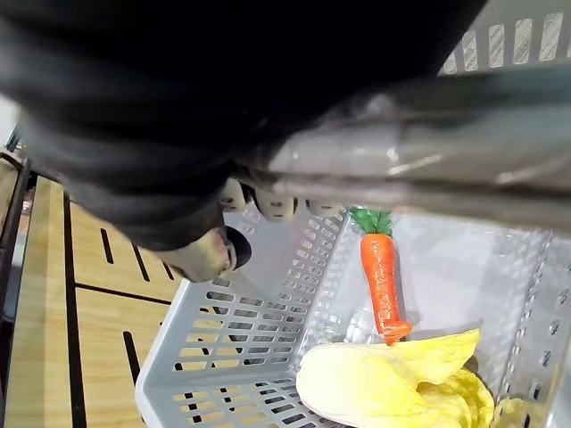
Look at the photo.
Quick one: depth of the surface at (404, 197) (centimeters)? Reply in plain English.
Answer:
The depth of the surface at (404, 197) is 5.4 cm.
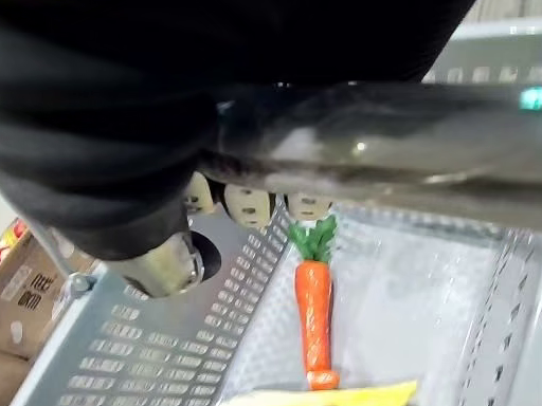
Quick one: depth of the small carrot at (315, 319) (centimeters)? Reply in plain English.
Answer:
The depth of the small carrot at (315, 319) is 32.6 cm.
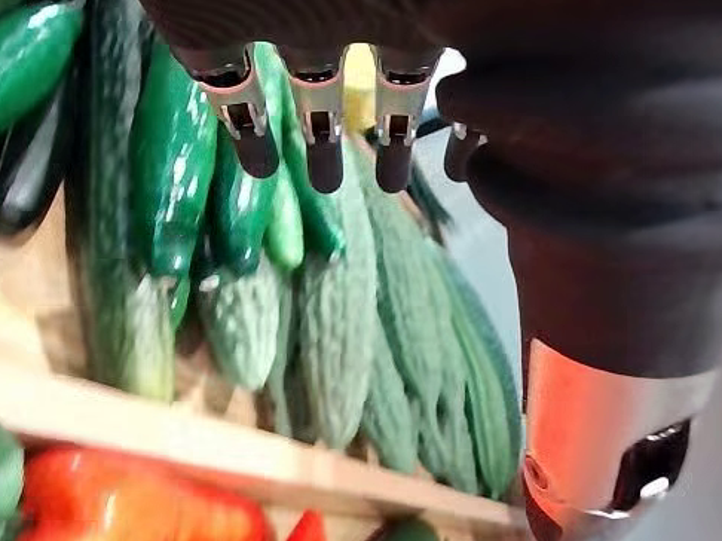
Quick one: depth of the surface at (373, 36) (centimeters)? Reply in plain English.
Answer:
The depth of the surface at (373, 36) is 7.9 cm.
